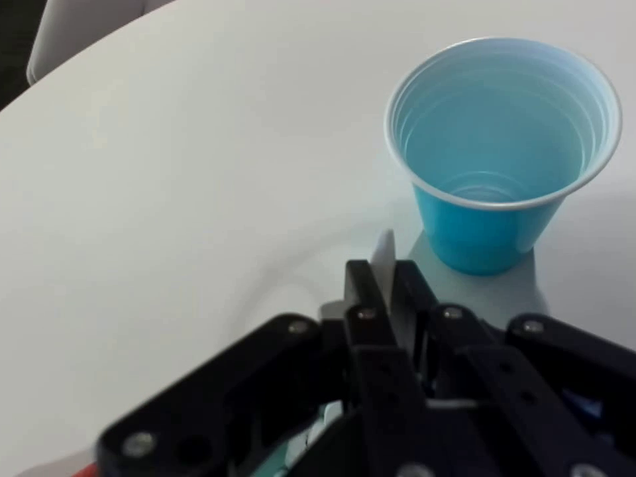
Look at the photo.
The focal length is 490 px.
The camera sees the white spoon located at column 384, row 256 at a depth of 17 cm.
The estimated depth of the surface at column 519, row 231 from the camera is 24 cm.
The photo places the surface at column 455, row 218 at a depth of 23 cm.
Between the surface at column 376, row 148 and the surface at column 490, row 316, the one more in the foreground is the surface at column 490, row 316.
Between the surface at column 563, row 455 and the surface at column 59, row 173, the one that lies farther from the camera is the surface at column 59, row 173.
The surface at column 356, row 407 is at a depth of 9 cm.
